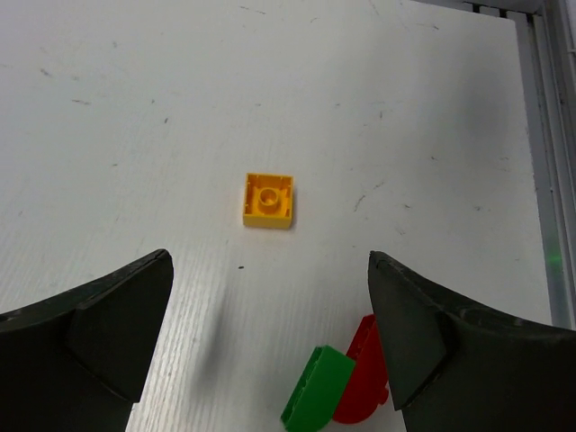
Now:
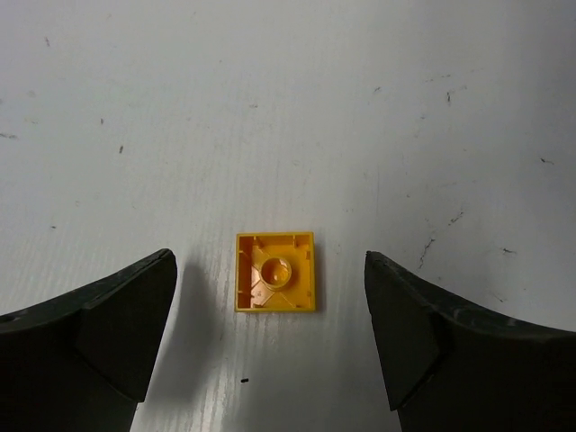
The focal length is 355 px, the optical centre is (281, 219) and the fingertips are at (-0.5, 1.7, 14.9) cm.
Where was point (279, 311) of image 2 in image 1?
[268, 221]
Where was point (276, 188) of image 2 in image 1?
[269, 156]
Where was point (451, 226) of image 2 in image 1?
[375, 189]
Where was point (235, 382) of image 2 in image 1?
[234, 268]
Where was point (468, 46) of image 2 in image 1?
[395, 86]
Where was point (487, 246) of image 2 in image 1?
[395, 202]
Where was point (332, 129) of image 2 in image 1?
[307, 125]
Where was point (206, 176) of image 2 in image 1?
[224, 144]
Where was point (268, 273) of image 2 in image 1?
[264, 196]
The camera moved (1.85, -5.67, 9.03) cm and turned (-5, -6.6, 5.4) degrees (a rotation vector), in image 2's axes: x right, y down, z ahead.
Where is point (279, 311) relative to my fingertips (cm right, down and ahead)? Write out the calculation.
In image 1: (268, 221)
Lens distortion: small
Corrected for the turn = (268, 221) rotated by (5, 6.6, -5.4) degrees = (308, 189)
Shift in y = 189 - 311 = -122 px
Pixels from centre = 189 - 219 = -30 px
Depth = (focal length · move down - pixels from centre · move ahead) / shift = (355 · (-5.67) - (-30) · 9.03) / (-122) = (-2012.85 - (-270.9)) / (-122) = -1741.95 / (-122) = 14.3 cm
Right of the camera = (x - centre x) · depth / focal length = (279 - 281) · 14.3 / 355 = -0.1 cm
Down from the camera = (y - centre y) · depth / focal length = (311 - 219) · 14.3 / 355 = 3.7 cm
Offset = (right, down, depth) - fingertips = (-0.1, 3.7, 14.3) - (-0.5, 1.7, 14.9) = (0.4, 2.0, -0.6) cm
Would the fingertips close on that exact spot? yes
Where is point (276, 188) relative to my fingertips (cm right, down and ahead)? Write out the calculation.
In image 1: (269, 156)
Lens distortion: small
Corrected for the turn = (269, 156) rotated by (5, 6.6, -5.4) degrees = (303, 123)
Shift in y = 123 - 188 = -65 px
Pixels from centre = 123 - 219 = -96 px
Depth = (focal length · move down - pixels from centre · move ahead) / shift = (355 · (-5.67) - (-96) · 9.03) / (-65) = (-2012.85 - (-866.88)) / (-65) = -1145.97 / (-65) = 17.6 cm
Right of the camera = (x - centre x) · depth / focal length = (276 - 281) · 17.6 / 355 = -0.2 cm
Down from the camera = (y - centre y) · depth / focal length = (188 - 219) · 17.6 / 355 = -1.5 cm
Offset = (right, down, depth) - fingertips = (-0.2, -1.5, 17.6) - (-0.5, 1.7, 14.9) = (0.3, -3.2, 2.7) cm
Would the fingertips close on that exact spot? no
